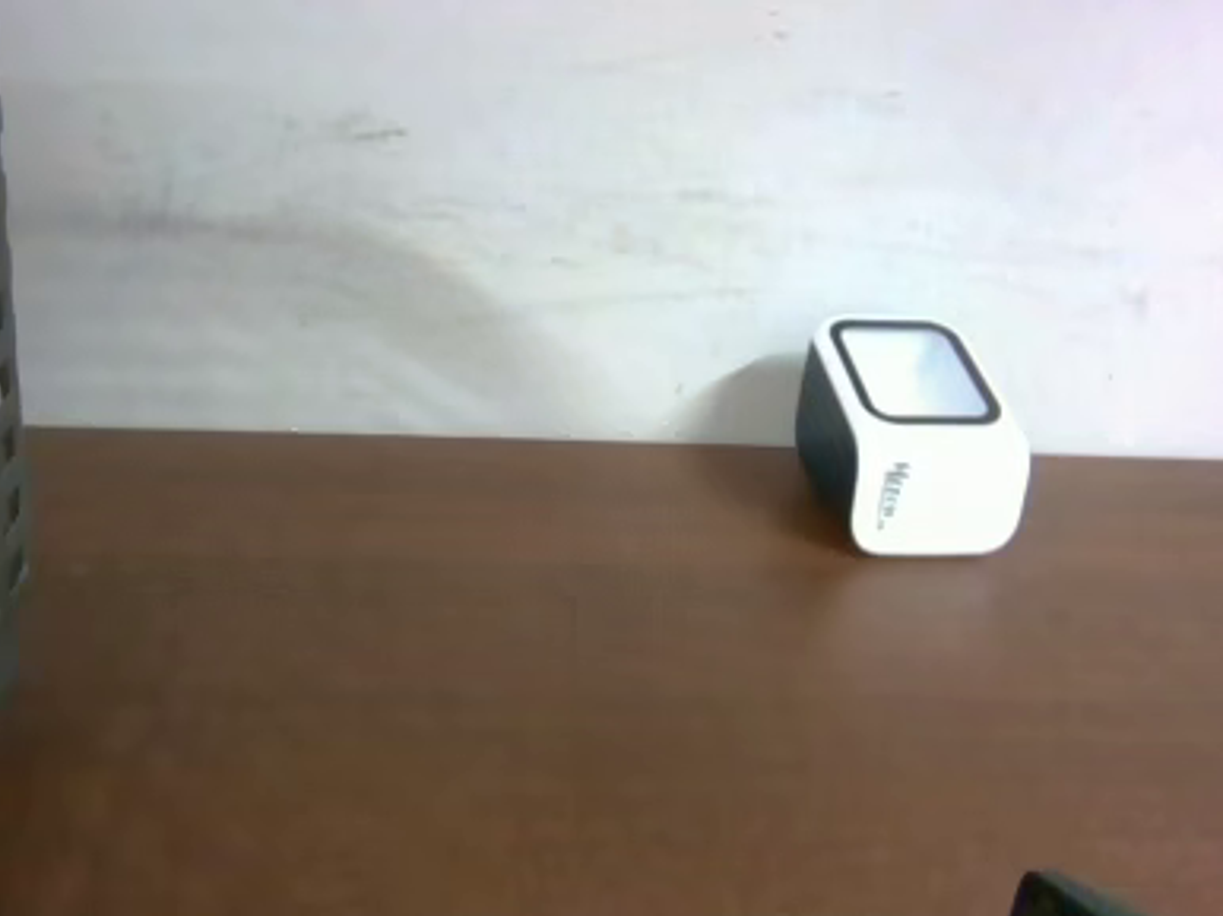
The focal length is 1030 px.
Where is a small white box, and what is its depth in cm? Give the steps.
Pixel: (914, 445)
Endpoints: (796, 437), (1024, 437)
Span in pixels = 1024 - 796 = 228 px
Actual span ≈ 11.8 cm
Depth = focal length · actual span / span in pixels = 1030 · 11.8 / 228 = 53.3 cm
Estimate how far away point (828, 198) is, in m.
0.57
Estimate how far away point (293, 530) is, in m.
0.51
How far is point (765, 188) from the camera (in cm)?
56.3
